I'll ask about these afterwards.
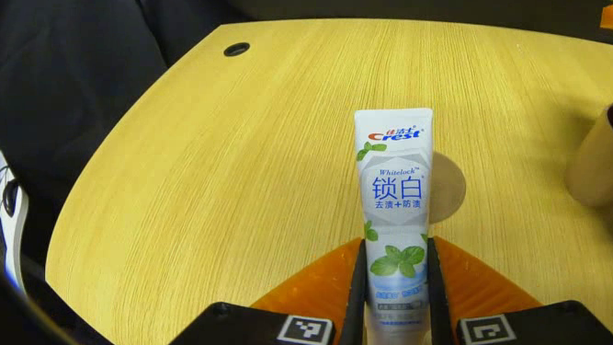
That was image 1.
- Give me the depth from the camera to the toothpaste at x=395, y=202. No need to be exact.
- Around 12 cm.
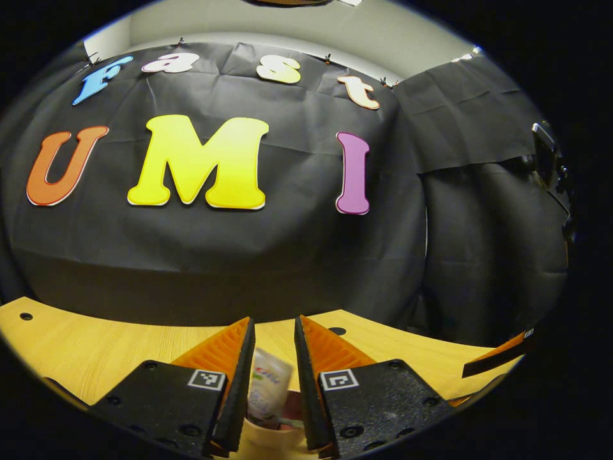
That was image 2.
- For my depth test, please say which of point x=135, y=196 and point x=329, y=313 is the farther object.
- Point x=329, y=313.
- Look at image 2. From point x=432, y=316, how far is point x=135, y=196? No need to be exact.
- Around 117 cm.
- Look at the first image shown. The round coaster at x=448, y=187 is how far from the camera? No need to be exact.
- Around 25 cm.
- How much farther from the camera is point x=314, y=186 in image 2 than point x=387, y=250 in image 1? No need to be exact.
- 43 cm.
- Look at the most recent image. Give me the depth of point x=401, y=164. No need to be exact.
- Around 76 cm.
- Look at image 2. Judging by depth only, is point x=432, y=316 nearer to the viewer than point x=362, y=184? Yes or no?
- No.
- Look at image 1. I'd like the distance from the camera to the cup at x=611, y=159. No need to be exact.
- Around 14 cm.
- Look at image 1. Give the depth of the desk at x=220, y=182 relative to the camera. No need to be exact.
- Around 32 cm.
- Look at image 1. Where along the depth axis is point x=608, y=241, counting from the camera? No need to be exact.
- Around 16 cm.
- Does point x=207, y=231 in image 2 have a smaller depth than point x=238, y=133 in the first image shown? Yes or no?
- No.
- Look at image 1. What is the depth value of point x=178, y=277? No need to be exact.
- Around 26 cm.
